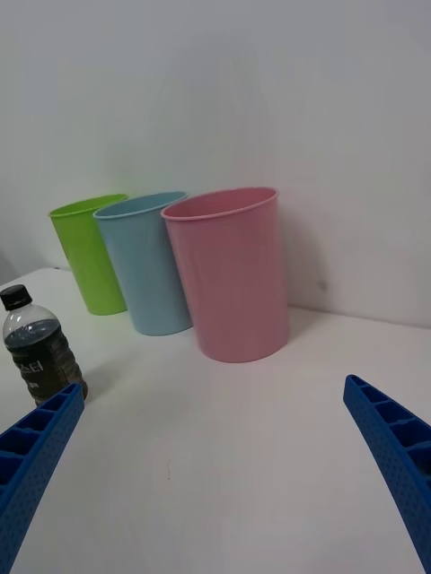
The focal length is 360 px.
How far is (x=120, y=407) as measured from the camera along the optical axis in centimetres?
47.6

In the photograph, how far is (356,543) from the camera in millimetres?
276

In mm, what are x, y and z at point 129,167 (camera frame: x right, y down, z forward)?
(-169, -253, 726)

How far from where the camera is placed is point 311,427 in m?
0.387

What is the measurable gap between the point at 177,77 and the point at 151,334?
17.09 inches

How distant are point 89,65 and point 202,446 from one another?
2.304ft

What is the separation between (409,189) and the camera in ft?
1.477

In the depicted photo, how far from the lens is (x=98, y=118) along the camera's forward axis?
71.9 cm

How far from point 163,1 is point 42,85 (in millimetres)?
391

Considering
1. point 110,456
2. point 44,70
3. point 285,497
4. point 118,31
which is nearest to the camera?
point 285,497

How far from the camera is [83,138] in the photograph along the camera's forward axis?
2.537 feet

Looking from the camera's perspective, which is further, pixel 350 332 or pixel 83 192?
pixel 83 192

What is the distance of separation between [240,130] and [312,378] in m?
0.385

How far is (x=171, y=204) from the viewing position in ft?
1.726

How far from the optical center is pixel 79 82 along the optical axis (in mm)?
704

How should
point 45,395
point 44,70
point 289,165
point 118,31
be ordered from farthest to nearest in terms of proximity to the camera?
point 44,70, point 118,31, point 289,165, point 45,395

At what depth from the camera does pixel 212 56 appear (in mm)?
521

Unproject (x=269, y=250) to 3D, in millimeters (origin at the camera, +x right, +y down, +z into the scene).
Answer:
(76, -51, 463)

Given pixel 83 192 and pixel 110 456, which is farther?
pixel 83 192

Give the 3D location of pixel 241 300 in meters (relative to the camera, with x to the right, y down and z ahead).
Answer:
(0.040, 0.014, 0.473)

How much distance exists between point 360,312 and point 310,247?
0.131 m

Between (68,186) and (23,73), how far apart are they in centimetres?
26.0

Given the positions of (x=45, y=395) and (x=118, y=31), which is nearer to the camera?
(x=45, y=395)
